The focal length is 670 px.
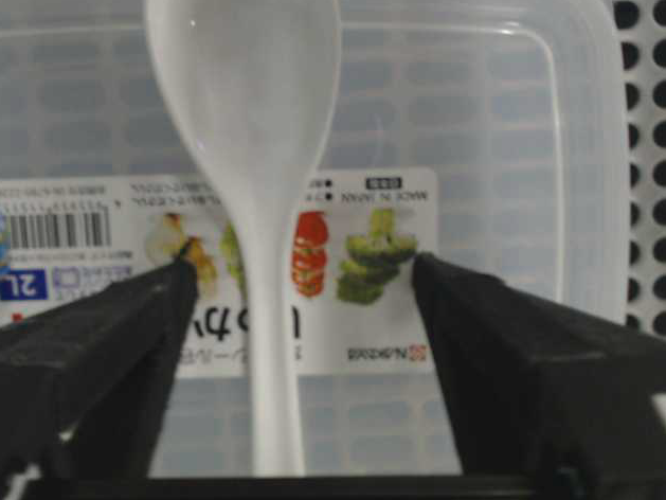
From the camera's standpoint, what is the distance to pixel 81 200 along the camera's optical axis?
0.544 feet

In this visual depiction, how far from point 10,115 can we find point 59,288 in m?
0.045

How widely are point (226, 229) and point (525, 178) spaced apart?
77mm

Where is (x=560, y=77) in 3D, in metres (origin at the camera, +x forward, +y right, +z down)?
(0.169, 0.057, -0.043)

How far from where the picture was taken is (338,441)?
0.180m

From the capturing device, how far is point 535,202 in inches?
6.82

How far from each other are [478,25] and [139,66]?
8.5 cm

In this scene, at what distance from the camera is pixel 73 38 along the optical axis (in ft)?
0.541

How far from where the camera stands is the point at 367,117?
17.0 cm

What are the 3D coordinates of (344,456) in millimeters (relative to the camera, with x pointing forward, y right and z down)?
(181, 3, 55)

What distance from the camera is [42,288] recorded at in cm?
16.8

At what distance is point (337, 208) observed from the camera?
166 mm

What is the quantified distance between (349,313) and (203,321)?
0.120 ft

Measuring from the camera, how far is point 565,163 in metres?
0.172
